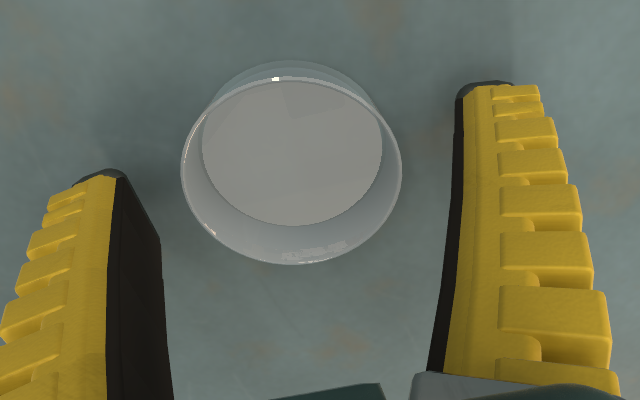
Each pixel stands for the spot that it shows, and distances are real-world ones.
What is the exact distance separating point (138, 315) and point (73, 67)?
0.081m

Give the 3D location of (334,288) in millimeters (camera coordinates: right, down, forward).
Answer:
(6, 34, 197)

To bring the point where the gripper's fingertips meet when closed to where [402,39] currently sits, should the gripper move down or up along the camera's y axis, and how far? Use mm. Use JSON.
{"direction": "up", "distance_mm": 39}

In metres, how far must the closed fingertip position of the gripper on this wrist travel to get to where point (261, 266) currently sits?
0.060

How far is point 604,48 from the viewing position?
0.147 m

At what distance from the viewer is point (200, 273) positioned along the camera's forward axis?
7.47 inches

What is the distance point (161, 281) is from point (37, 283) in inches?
1.42

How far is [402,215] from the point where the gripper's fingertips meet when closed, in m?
0.053

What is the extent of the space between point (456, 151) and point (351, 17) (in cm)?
5.5

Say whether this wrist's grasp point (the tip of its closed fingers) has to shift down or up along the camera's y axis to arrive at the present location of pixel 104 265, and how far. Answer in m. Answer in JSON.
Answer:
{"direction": "down", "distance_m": 0.020}

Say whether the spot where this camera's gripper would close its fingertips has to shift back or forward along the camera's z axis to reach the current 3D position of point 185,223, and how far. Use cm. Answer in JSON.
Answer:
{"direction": "forward", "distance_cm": 3.6}

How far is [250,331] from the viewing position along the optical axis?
0.685 ft

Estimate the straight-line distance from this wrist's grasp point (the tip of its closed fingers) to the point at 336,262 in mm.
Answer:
59

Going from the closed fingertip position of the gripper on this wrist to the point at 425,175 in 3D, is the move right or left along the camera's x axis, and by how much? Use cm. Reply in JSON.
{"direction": "right", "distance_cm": 4.2}

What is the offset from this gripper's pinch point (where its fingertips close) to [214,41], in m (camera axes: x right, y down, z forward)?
(-0.023, -0.038, 0.001)

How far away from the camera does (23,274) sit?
10.3 centimetres

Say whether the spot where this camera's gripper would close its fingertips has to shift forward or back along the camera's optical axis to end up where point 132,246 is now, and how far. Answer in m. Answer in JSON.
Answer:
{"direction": "back", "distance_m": 0.022}

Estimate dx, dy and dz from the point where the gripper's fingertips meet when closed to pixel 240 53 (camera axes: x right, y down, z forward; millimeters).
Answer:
(-16, -35, 3)

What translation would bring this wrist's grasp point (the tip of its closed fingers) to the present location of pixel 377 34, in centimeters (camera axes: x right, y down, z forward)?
(2.3, -4.0, 0.2)

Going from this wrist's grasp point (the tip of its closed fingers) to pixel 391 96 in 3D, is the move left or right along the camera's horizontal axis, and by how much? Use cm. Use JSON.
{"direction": "right", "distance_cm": 2.8}
